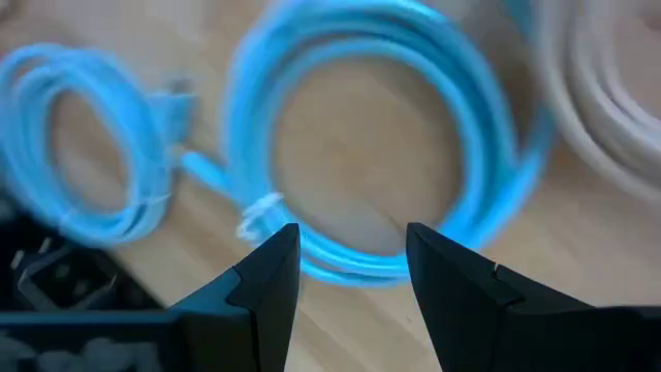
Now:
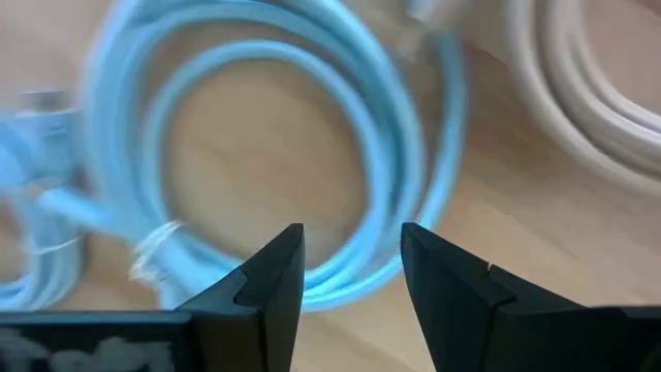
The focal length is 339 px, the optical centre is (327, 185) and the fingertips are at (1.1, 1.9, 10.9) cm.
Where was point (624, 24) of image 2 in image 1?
out of view
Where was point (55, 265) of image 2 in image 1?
[146, 210]
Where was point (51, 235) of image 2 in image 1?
[150, 186]
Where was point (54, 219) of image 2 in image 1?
[161, 175]
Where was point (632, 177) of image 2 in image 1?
[635, 183]
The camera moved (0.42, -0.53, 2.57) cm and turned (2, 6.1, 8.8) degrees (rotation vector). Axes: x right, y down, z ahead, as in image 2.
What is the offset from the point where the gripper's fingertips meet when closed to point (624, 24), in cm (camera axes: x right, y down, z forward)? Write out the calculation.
Same point in image 1: out of view, so can't triangulate
Depth by eye ≈ 10.2 cm
Right of the camera = (x - centre x) × depth / focal length = (624 - 327) × 10.2 / 339 = 8.9 cm
Down from the camera = (y - centre y) × depth / focal length = (24 - 185) × 10.2 / 339 = -4.8 cm
From the fingertips = (right, down, depth) - fingertips = (8.9, -4.8, 10.2) - (1.1, 1.9, 10.9) = (7.8, -6.7, -0.7) cm
Would closing now pinch that exact spot? no
